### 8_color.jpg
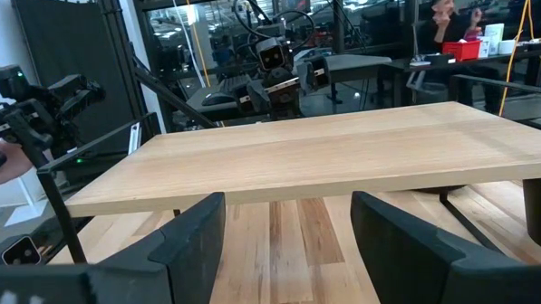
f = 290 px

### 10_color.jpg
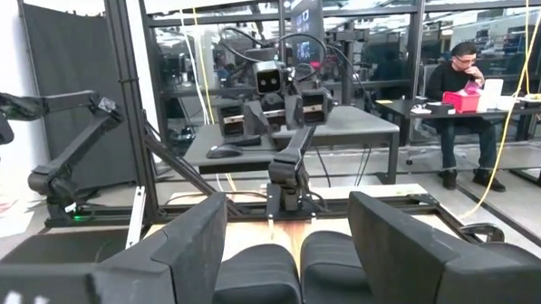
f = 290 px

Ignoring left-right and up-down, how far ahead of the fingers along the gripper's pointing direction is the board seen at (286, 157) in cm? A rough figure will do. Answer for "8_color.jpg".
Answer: 15 centimeters
